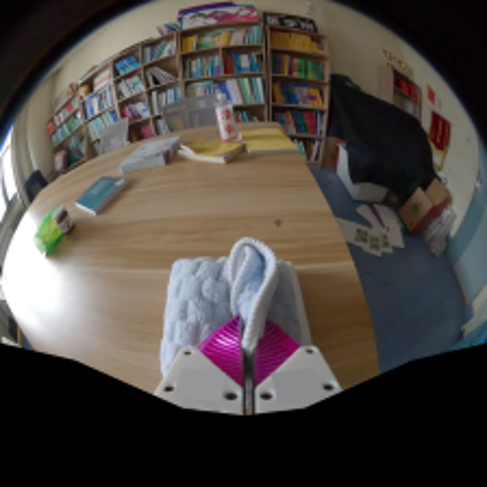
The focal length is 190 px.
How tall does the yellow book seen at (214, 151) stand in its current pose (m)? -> Roughly 0.040 m.
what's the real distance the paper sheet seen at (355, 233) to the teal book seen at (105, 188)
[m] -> Roughly 1.482 m.
